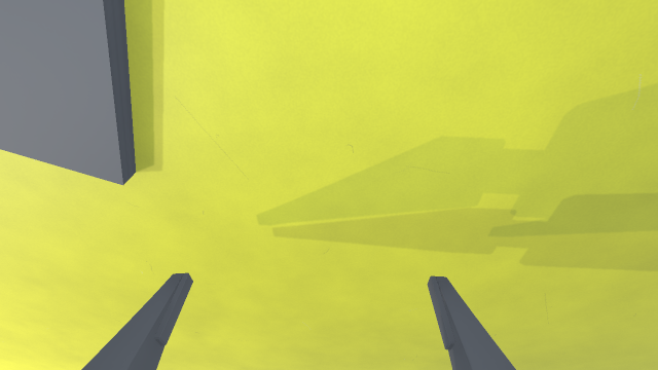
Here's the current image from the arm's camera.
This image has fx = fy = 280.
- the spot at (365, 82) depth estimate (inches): 3.5
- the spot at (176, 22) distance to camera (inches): 3.2
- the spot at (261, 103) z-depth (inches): 3.8
